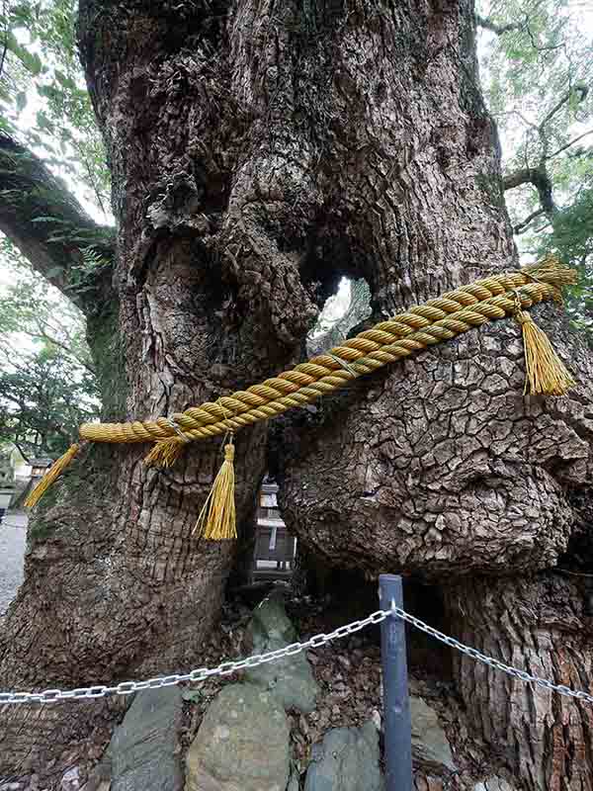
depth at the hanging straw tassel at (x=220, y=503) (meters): 1.49
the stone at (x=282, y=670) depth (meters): 1.68
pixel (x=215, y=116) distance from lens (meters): 1.64
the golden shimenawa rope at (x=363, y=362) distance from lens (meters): 1.49
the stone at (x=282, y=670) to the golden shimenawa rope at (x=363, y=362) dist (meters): 1.25
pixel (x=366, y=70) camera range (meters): 1.68
